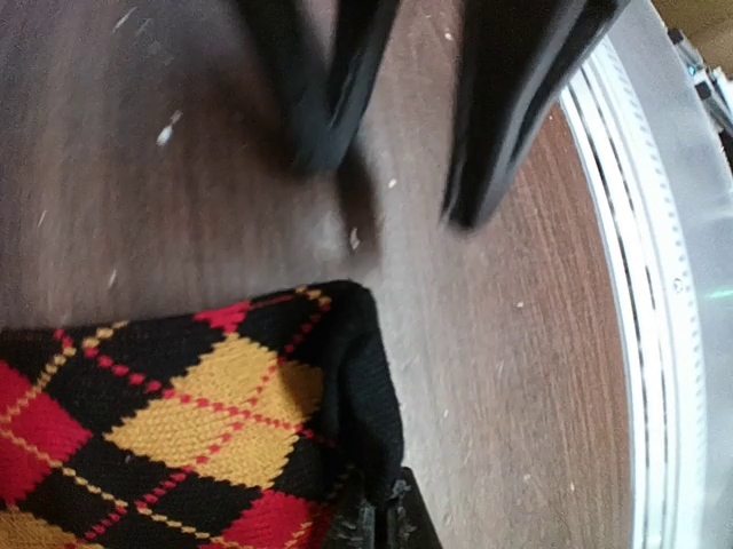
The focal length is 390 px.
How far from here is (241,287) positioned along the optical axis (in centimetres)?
9.2

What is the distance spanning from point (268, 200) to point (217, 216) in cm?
1.5

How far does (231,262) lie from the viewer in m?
0.092

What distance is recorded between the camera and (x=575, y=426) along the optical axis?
0.140 metres

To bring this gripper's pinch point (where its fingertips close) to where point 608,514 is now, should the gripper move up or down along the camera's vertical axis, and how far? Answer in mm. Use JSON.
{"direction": "down", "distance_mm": 62}

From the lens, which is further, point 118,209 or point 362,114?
point 362,114

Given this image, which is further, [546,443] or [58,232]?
[546,443]

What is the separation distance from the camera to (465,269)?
0.410 ft

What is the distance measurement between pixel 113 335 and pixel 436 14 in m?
0.178

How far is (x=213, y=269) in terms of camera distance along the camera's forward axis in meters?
0.090

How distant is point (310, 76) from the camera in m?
0.083

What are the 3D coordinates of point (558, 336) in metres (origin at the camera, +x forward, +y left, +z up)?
(0.142, -0.073, -0.020)

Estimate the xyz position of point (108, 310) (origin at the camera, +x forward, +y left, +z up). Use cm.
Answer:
(7.6, 6.3, -0.6)

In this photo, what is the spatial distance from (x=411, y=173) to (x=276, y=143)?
45 mm

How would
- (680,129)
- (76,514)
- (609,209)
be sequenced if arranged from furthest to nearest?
(680,129), (609,209), (76,514)

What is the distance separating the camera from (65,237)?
0.240ft

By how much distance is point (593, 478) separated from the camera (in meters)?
0.143

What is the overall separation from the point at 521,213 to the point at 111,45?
6.19 inches

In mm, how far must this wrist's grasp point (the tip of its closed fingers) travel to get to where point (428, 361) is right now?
39

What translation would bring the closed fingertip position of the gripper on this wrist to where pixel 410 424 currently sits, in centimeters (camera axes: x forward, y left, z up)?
(1.3, -0.9, 1.3)

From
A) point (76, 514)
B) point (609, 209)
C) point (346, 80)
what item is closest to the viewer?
point (76, 514)

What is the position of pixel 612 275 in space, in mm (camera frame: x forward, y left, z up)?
(169, -118, 5)

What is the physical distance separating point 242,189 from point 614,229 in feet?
0.595

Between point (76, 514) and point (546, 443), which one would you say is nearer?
point (76, 514)

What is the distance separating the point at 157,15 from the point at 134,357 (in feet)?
0.348

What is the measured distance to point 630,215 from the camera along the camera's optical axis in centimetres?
19.0

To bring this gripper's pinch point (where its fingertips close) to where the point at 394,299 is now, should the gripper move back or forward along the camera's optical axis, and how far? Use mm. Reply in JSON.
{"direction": "forward", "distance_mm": 18}
